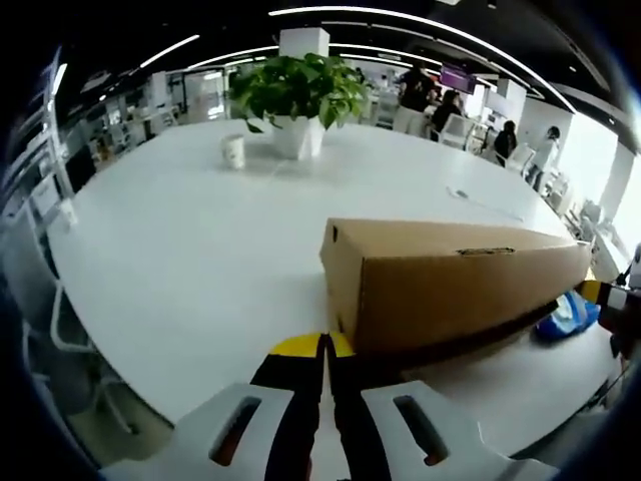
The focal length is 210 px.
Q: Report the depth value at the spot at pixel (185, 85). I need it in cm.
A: About 355.4 cm.
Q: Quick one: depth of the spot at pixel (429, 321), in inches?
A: About 3.8 in.
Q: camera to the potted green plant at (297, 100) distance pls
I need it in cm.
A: About 40.6 cm.
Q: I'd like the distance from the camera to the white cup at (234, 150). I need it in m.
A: About 0.468 m.
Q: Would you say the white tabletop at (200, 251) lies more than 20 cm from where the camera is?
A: Yes.
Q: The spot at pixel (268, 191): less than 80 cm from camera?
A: Yes.
